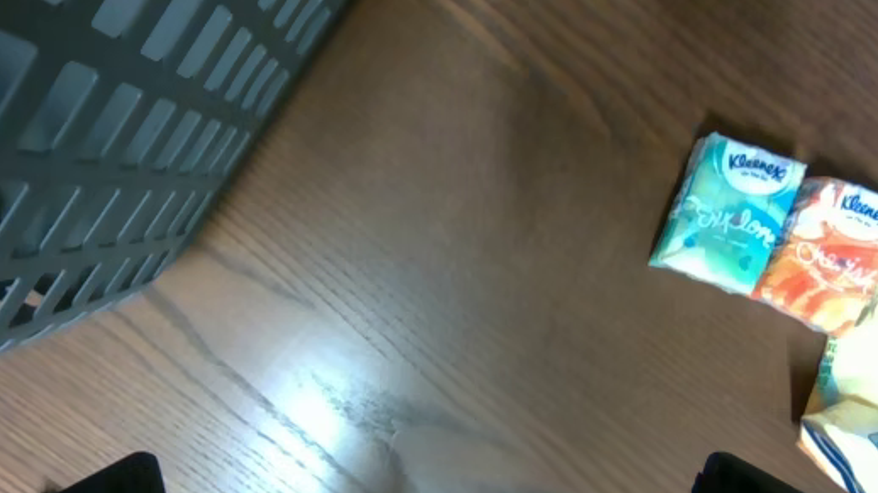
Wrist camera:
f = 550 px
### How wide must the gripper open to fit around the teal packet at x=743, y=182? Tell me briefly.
2.2 in or so.

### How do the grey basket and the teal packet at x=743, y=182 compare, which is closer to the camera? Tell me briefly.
The grey basket, it seems.

